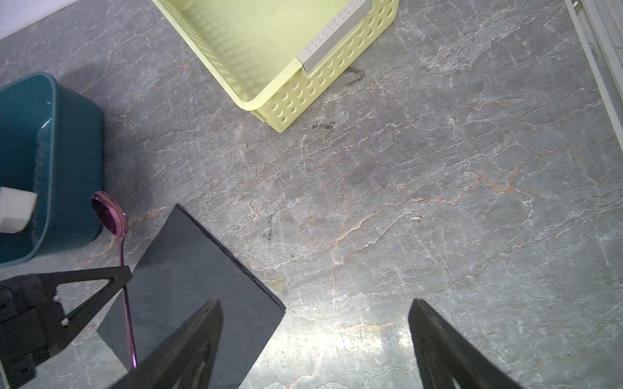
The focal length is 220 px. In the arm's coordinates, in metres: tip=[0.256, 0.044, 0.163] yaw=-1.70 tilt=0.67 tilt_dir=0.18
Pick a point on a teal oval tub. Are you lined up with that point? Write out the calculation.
Teal oval tub: pixel (77, 151)
Going straight down, the gripper lands at: (345, 260)
Error right in the picture: about -0.353 m
Error up in the picture: about 0.129 m
Picture right, in the arm's axes = (cos(yaw), sin(yaw)) = (cos(-1.70), sin(-1.70)) = (-0.129, -0.992)
Picture up, in the arm's axes = (-sin(yaw), cos(yaw)) = (0.992, -0.129)
Move = error right * picture right + error up * picture up = -0.353 * (-0.129, -0.992) + 0.129 * (0.992, -0.129) = (0.174, 0.334) m
Target = tip + move = (0.256, 0.044) + (0.174, 0.334) = (0.430, 0.378) m
Distance to move = sqrt(0.174^2 + 0.334^2) = 0.377 m
Lined up (within 0.02 m)? 0.377 >= 0.02, so no
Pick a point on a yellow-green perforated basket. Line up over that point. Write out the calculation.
Yellow-green perforated basket: pixel (320, 85)
Going straight down, the gripper lands at: (345, 260)
Error right in the picture: about -0.022 m
Error up in the picture: about 0.184 m
Picture right, in the arm's axes = (cos(yaw), sin(yaw)) = (cos(-1.70), sin(-1.70)) = (-0.129, -0.992)
Picture up, in the arm's axes = (-sin(yaw), cos(yaw)) = (0.992, -0.129)
Move = error right * picture right + error up * picture up = -0.022 * (-0.129, -0.992) + 0.184 * (0.992, -0.129) = (0.185, -0.002) m
Target = tip + move = (0.256, 0.044) + (0.185, -0.002) = (0.441, 0.042) m
Distance to move = sqrt(0.185^2 + (-0.002)^2) = 0.185 m
Already lined up (within 0.02 m)? 0.185 >= 0.02, so no
